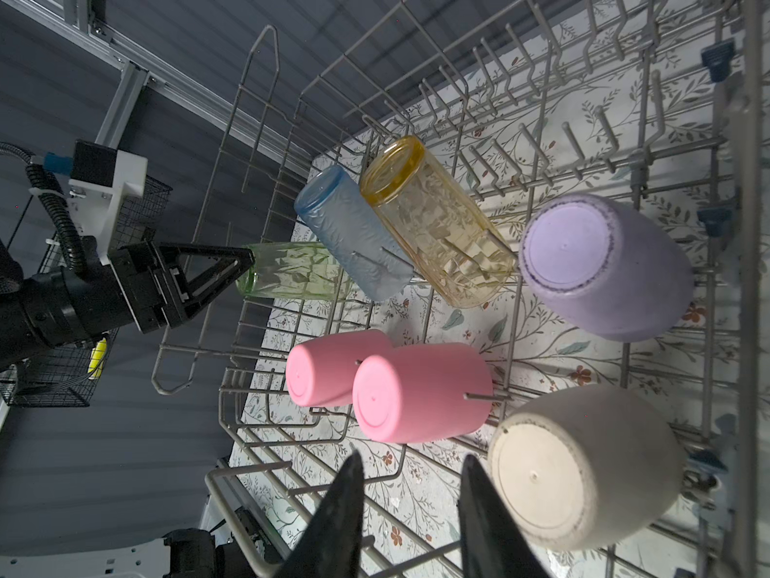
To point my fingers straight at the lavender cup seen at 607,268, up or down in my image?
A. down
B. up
B

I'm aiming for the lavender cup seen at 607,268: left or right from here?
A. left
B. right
B

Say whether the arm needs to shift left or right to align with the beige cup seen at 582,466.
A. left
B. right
B

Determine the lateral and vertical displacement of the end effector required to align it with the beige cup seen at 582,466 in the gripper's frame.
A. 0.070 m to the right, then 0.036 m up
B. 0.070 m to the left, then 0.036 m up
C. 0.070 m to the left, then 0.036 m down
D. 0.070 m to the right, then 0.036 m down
D

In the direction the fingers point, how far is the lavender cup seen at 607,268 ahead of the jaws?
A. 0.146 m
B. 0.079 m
B

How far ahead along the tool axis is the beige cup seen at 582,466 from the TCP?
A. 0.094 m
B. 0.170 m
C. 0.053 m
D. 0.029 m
D

